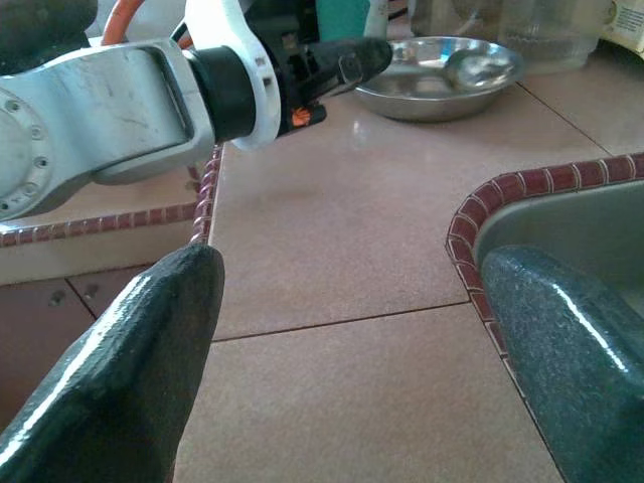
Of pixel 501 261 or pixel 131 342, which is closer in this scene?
pixel 131 342

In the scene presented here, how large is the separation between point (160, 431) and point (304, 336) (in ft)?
0.446

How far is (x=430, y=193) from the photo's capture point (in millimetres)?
272

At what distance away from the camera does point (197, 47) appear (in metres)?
0.219

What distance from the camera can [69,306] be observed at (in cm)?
64.6

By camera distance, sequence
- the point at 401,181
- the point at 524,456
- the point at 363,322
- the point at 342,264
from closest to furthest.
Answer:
1. the point at 524,456
2. the point at 363,322
3. the point at 342,264
4. the point at 401,181

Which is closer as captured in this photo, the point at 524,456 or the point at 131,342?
the point at 131,342

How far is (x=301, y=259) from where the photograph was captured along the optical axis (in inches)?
9.42

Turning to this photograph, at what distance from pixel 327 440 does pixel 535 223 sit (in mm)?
211

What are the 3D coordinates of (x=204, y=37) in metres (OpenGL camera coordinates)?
(-0.063, 0.105, -0.212)

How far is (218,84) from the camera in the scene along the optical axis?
0.194m

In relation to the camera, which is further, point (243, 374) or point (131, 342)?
point (243, 374)

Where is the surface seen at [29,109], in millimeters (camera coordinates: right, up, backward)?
(-119, 51, -161)

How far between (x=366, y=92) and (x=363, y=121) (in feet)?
0.084

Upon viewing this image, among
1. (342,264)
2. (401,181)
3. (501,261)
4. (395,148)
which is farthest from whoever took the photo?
(395,148)

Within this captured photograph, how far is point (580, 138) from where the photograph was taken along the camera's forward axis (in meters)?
0.303

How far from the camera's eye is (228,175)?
0.322 m

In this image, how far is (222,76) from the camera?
0.195 metres

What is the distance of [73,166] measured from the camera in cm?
17.2

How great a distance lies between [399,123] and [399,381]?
0.244 metres

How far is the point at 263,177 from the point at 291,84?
0.356 feet

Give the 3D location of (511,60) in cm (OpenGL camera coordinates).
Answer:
(17.2, 16.1, -36.8)

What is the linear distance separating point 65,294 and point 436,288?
63.3cm
